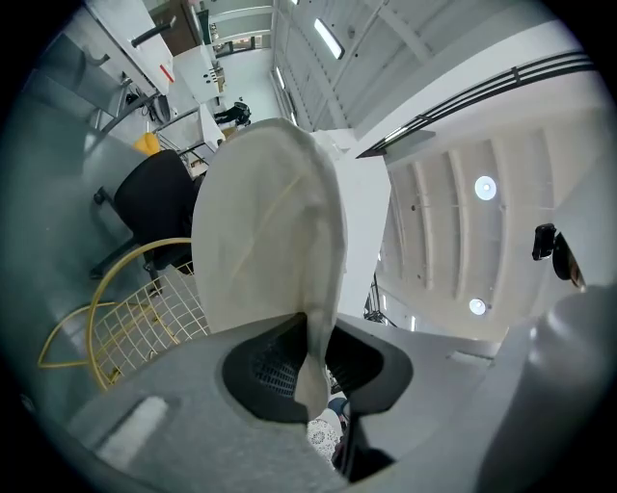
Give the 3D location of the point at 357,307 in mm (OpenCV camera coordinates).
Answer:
(1230, 1669, 3565)

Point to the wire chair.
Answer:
(126,317)

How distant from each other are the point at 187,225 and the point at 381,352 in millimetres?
752

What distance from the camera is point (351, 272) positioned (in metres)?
3.236

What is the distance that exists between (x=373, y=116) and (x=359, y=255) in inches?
107.09

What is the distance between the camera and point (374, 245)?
3.309 metres

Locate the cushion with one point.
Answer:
[266,231]

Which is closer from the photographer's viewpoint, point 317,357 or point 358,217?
point 317,357

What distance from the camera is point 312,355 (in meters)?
0.095

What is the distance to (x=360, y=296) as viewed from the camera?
11.374 ft

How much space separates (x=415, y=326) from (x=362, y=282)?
299.2cm

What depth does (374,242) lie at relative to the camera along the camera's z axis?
10.816 feet

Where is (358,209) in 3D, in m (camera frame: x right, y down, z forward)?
(1.047, -0.768, 3.068)

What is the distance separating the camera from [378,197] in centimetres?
320.4

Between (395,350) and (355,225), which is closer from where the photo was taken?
(395,350)

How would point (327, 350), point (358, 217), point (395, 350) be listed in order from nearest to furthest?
1. point (395, 350)
2. point (327, 350)
3. point (358, 217)

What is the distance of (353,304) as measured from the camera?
348.6cm

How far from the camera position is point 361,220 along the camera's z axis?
311.4cm

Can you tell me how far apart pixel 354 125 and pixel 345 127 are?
0.759 ft
